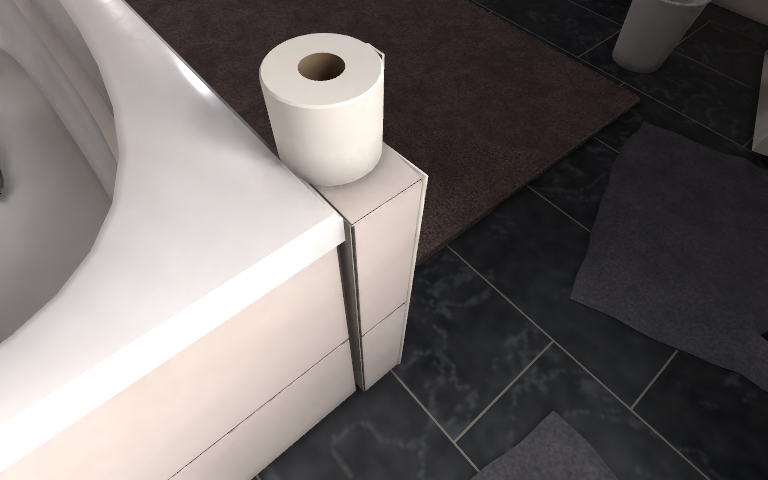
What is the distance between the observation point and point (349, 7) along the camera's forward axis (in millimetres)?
1716

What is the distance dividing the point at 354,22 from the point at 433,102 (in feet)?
1.788

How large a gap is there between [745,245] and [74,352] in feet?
4.604

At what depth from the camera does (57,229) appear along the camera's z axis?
2.953ft

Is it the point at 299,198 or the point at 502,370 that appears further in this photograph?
the point at 502,370

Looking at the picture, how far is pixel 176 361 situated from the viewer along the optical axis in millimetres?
379

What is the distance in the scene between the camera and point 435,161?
124.4 centimetres

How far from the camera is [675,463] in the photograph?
0.820m

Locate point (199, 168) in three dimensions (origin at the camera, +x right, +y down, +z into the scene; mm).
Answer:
(-184, -71, 428)

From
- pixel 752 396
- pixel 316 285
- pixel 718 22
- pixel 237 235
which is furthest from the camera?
pixel 718 22

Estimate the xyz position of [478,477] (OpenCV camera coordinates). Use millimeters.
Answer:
(175, 441, 796)

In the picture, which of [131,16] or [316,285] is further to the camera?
[131,16]

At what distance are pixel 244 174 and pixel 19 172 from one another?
0.904 m

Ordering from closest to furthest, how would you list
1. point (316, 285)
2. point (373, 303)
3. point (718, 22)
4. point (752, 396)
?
point (316, 285) → point (373, 303) → point (752, 396) → point (718, 22)

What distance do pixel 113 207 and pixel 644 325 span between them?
104.3cm

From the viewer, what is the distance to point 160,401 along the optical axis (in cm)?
40.5

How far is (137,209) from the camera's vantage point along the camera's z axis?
0.398 metres

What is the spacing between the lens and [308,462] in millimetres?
810

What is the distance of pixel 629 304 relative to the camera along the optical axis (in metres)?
1.003

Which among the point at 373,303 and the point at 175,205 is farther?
the point at 373,303

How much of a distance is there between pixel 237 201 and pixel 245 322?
0.117m

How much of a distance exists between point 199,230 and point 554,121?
124.9 centimetres

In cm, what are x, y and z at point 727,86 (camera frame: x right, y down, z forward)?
(118.9, -53.1, 148.6)
